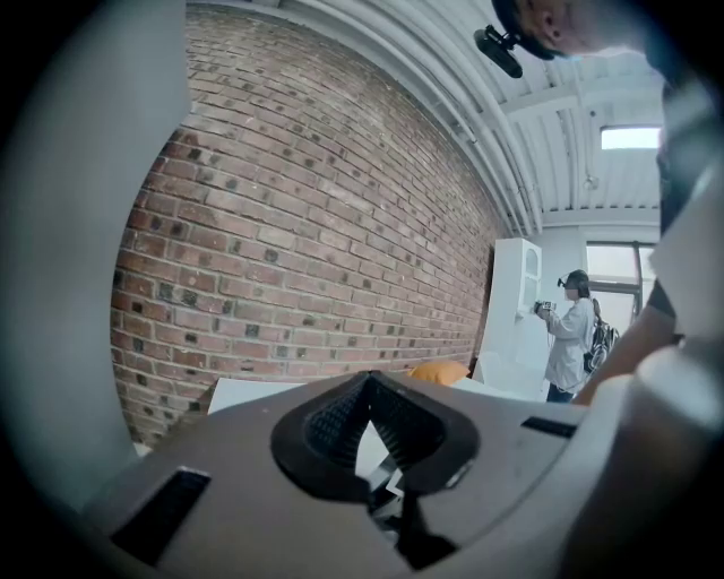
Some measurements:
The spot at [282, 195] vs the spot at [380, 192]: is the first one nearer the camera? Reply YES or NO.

YES

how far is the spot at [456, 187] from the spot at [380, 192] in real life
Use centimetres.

77.9 centimetres

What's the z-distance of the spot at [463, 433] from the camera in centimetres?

4.2 centimetres

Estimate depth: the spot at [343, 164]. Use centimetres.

57.8 centimetres

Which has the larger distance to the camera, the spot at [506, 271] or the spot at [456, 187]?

The spot at [506, 271]

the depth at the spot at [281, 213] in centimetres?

47.9 centimetres

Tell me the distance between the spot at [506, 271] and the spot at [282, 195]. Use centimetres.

171.6 centimetres

